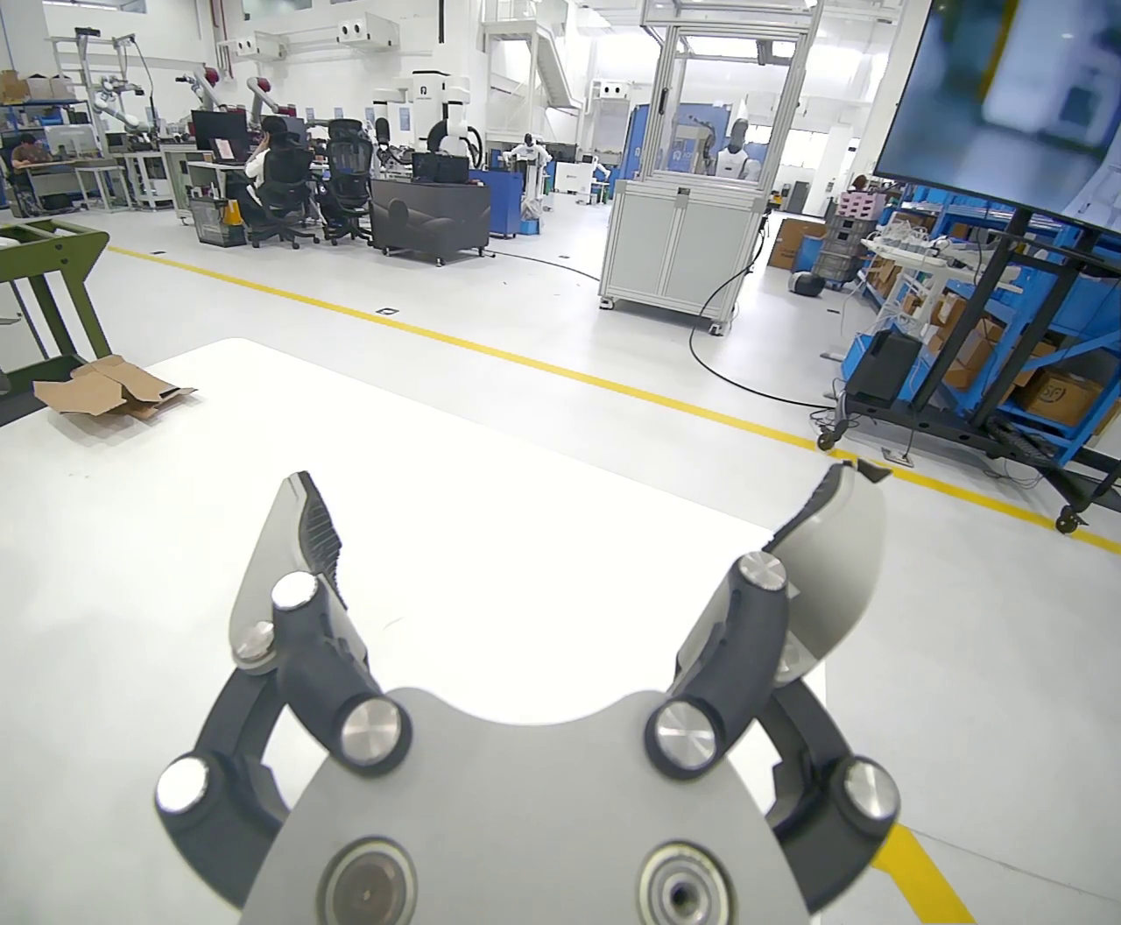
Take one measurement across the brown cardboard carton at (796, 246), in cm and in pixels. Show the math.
True size: about 58.9 cm
Edges: (789, 269), (805, 220)
Size in the image = sqrt((805 - 789)^2 + (269 - 220)^2) = 52 px
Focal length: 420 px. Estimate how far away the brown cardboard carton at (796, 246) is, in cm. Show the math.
Distance from the camera = focal length * true size / size in the image = 420 * 58.9 / 52 = 475.7 cm
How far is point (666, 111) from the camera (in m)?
2.88
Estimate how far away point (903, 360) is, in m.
1.75
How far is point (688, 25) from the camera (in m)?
2.50
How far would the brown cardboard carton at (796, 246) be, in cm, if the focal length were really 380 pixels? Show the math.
Distance from the camera = focal length * true size / size in the image = 380 * 58.9 / 52 = 430.4 cm
